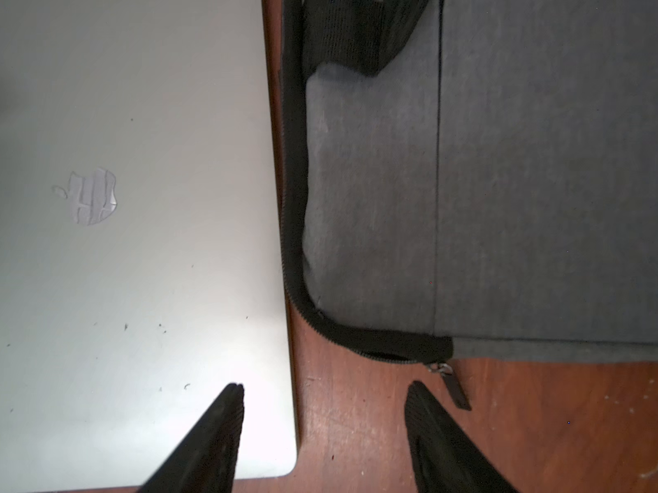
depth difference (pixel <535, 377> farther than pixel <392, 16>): 2.4 centimetres
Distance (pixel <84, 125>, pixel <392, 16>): 19.3 centimetres
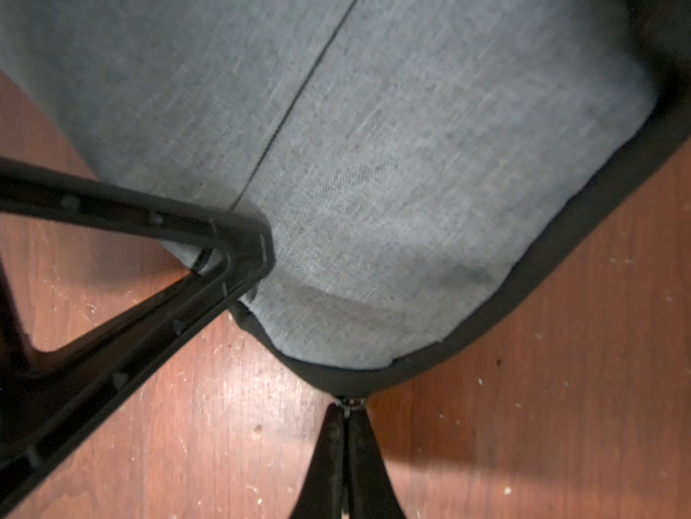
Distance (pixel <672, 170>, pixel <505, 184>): 5.1 centimetres
